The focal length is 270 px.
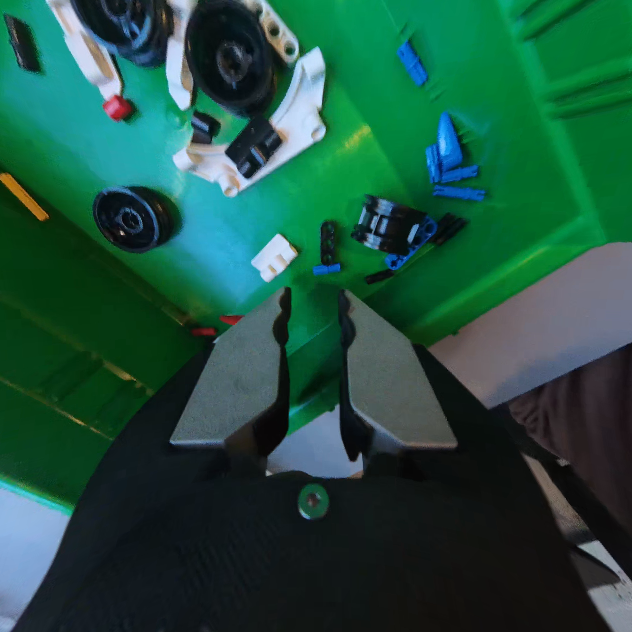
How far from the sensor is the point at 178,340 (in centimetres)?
16.5

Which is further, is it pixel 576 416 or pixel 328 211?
pixel 576 416

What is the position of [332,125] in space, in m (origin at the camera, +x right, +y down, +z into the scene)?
(0.008, -0.089, 0.124)

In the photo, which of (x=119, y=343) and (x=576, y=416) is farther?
(x=576, y=416)

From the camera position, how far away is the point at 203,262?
15.5 centimetres

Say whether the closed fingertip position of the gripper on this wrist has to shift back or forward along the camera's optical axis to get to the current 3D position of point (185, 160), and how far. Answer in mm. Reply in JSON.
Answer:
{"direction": "back", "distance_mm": 38}

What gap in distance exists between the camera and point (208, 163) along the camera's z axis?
0.405 feet

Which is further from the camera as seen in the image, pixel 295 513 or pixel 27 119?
pixel 27 119

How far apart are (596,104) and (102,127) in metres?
0.184

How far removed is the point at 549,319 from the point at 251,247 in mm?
195

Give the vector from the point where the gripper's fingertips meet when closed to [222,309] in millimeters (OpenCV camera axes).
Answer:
(-60, 11, 18)

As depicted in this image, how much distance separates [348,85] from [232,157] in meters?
0.060

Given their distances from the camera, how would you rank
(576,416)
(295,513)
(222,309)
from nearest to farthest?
(295,513), (222,309), (576,416)

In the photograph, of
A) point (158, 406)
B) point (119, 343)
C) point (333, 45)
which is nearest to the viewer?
point (158, 406)

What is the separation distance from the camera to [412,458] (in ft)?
0.202

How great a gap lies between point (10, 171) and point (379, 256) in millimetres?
194

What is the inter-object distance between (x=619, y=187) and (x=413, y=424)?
0.093 m

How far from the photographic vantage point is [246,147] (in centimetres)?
12.0

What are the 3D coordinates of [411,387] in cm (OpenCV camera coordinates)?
(2.8, 2.1, 7.8)

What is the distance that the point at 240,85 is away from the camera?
10.6 centimetres

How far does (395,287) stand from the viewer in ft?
0.488

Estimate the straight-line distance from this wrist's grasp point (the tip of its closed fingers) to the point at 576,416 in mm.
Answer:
382

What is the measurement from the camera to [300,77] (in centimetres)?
10.6

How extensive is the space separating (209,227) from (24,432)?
0.113 m

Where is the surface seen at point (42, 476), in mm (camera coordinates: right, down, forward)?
(-96, 56, 93)

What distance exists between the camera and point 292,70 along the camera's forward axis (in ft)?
0.370

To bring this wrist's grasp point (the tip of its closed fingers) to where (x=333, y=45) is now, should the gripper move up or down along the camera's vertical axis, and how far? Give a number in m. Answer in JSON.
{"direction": "up", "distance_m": 0.097}
